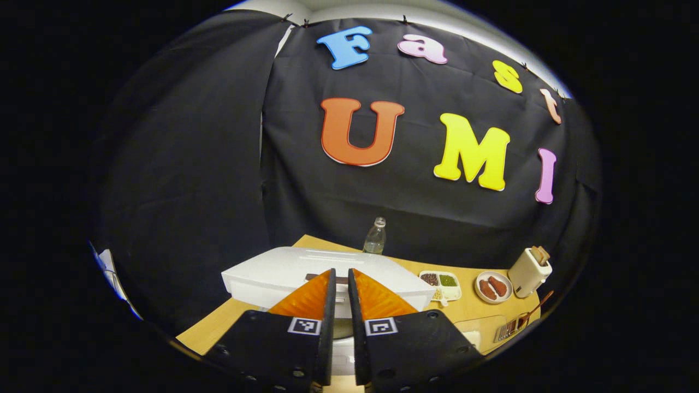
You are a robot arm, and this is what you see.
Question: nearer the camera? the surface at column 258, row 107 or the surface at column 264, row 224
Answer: The surface at column 258, row 107.

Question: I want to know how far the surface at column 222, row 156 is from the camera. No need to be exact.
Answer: ~503 millimeters.

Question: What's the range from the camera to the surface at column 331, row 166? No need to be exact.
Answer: ~645 millimeters.

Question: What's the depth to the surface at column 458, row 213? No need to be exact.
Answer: ~593 millimeters.

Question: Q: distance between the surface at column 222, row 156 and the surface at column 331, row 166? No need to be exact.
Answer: ~424 millimeters.

